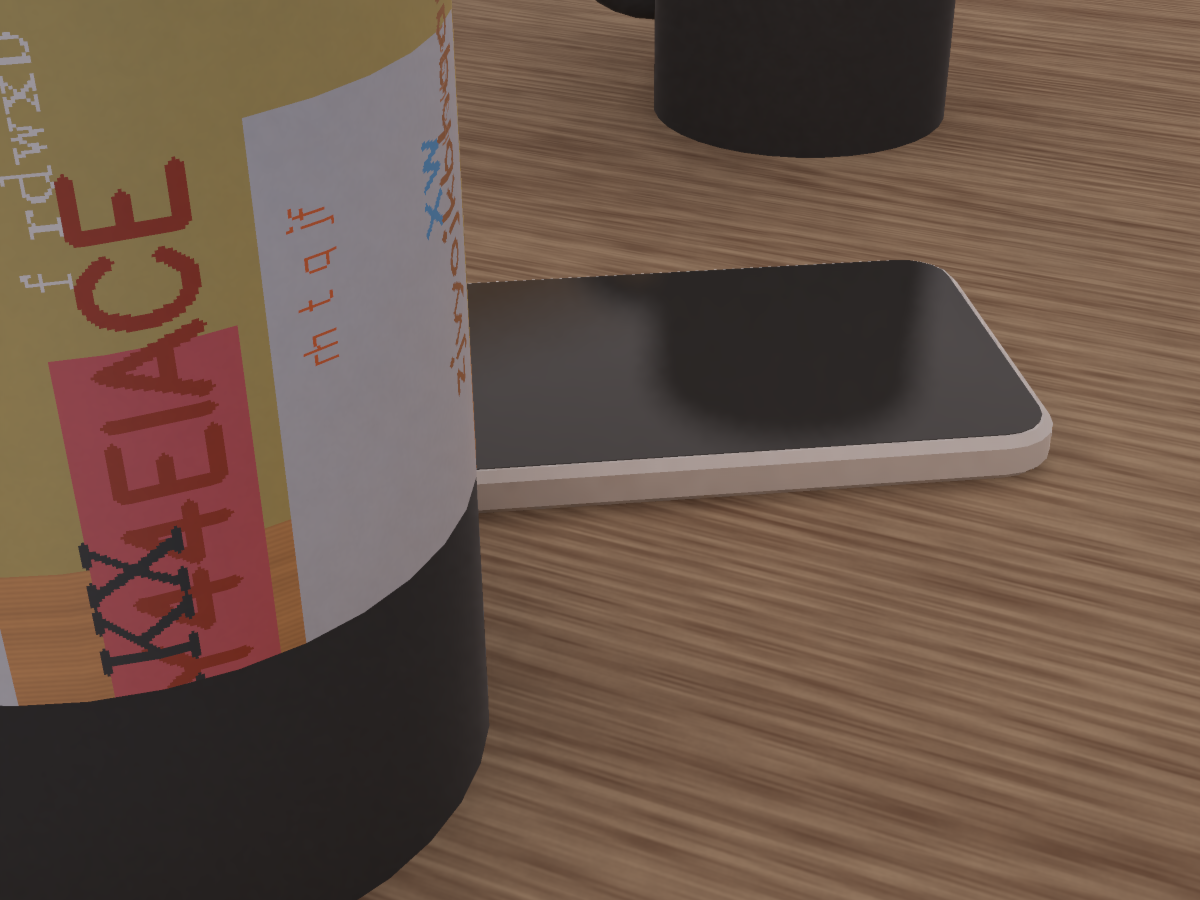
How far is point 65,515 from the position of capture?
15.8cm

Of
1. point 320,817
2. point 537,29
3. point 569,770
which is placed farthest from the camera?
point 537,29

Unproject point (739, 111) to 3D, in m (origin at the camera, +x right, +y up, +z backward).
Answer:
(0.034, 0.083, -0.407)

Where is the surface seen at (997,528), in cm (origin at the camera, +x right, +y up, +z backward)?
(6.4, -1.3, -26.7)

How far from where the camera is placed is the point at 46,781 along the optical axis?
0.570 feet

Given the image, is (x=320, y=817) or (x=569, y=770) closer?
(x=320, y=817)

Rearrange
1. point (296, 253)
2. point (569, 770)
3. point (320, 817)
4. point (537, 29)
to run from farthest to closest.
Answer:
point (537, 29)
point (569, 770)
point (320, 817)
point (296, 253)

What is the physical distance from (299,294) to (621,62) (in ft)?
1.09

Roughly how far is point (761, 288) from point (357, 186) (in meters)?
0.17

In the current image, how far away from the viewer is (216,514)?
0.536 feet

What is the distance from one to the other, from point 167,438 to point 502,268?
0.20 meters

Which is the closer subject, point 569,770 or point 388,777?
point 388,777

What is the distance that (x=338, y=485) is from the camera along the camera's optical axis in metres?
0.17

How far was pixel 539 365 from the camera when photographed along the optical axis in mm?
299

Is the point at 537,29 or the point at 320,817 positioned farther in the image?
the point at 537,29

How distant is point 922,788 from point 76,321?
0.406 feet

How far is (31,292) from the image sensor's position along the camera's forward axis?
146mm

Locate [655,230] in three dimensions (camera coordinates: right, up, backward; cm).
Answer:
(1.2, 4.9, -37.1)

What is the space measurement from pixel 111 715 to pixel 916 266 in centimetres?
20.9

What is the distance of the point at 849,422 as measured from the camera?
0.919ft

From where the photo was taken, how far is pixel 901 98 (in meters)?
0.41

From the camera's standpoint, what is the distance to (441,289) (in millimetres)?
180

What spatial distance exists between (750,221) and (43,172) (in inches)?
9.81
